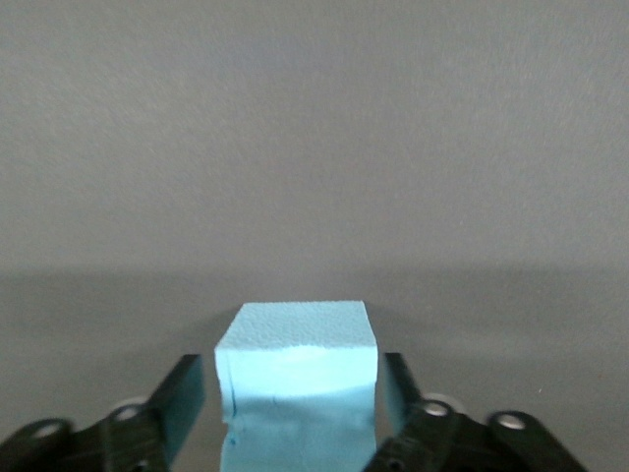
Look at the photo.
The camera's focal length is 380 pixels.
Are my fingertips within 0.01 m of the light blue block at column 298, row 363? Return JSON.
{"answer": false}
